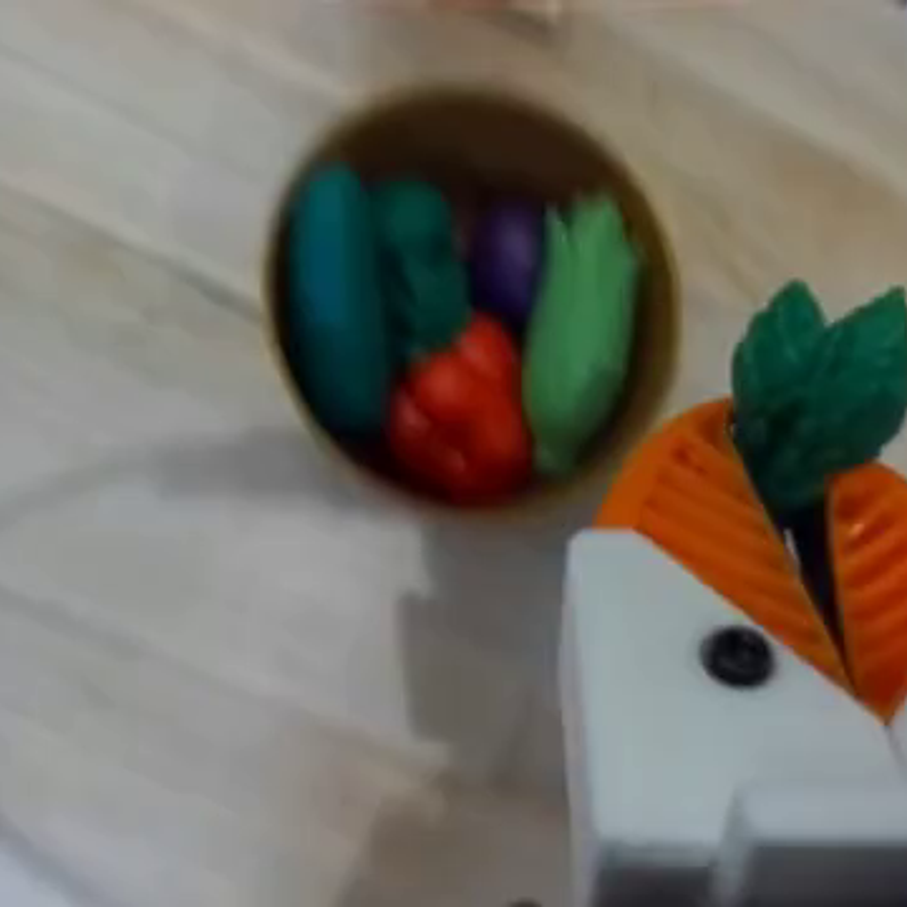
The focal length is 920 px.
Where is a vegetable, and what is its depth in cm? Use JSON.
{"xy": [578, 341], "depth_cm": 33.3}
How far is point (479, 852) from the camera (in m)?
0.369
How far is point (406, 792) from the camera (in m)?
0.369
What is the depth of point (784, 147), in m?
0.471
